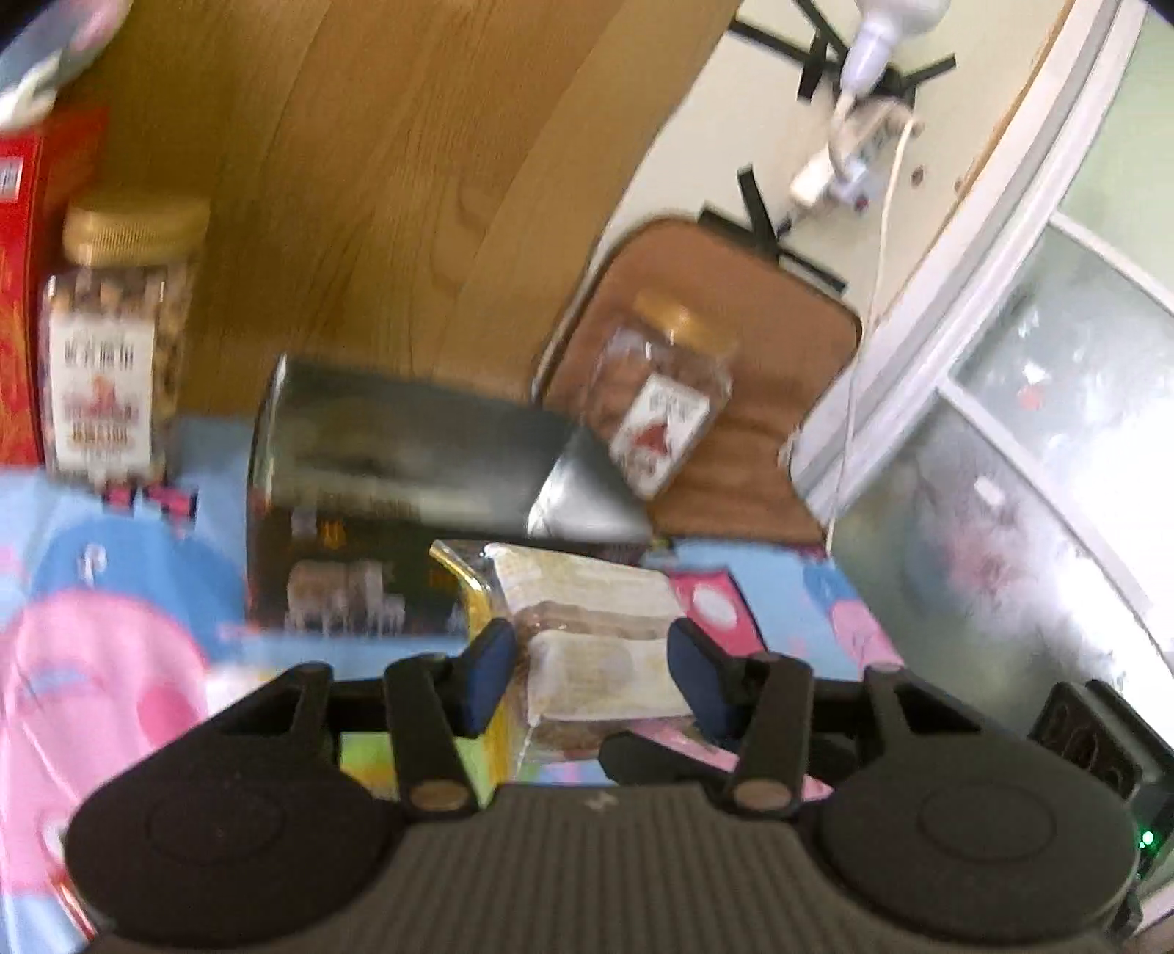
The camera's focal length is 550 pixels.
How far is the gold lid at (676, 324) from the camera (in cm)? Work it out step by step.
Physical size ≈ 8.4 cm
Opposite edges: (635, 299), (730, 356)
Apparent size = sqrt((730 - 635)^2 + (356 - 299)^2) = 111 px
Distance from the camera = focal length * physical size / apparent size = 550 * 8.4 / 111 = 41.6 cm
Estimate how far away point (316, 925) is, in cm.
3.5
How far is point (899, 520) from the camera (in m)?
0.599
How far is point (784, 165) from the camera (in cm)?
40.3
